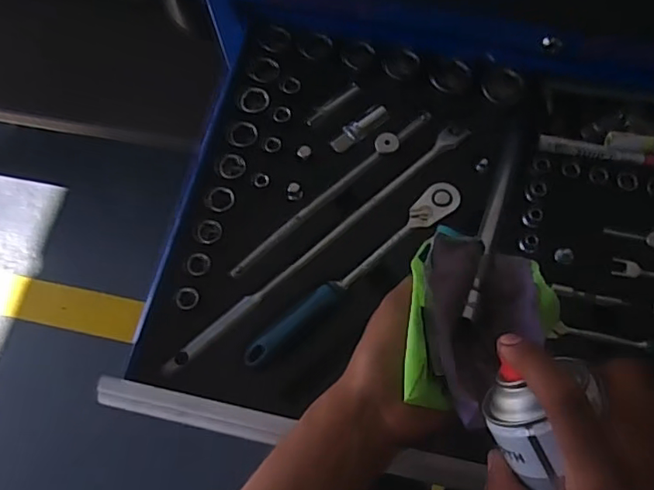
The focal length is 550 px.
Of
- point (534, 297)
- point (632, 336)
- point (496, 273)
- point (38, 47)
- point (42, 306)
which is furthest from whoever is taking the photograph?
point (38, 47)

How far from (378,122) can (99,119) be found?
1475mm

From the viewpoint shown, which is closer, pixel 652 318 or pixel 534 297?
pixel 534 297

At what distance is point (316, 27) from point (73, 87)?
54.87 inches

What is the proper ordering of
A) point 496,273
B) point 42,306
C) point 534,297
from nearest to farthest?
point 534,297
point 496,273
point 42,306

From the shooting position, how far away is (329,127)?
518 mm

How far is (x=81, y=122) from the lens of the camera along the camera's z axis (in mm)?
1735

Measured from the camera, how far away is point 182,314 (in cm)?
46.9

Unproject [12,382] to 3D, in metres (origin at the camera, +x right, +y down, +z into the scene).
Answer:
(-0.756, 0.334, 1.350)

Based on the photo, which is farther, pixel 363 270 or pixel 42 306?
pixel 42 306

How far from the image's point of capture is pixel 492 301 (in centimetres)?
38.8

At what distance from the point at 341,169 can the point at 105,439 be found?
3.996ft

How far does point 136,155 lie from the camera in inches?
73.27

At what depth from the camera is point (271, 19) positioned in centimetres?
55.2

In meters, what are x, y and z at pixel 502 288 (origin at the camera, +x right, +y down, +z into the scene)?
(0.131, 0.032, 0.401)

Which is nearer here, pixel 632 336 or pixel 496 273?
pixel 496 273

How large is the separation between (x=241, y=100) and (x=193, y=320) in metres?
0.208

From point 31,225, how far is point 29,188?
0.145 meters

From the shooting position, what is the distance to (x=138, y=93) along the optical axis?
1828 mm

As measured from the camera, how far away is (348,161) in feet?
1.677

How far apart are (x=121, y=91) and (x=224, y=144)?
1464 mm

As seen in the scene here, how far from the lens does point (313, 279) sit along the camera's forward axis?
19.59 inches

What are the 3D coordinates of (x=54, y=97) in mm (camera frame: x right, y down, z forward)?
(-797, -431, 1685)
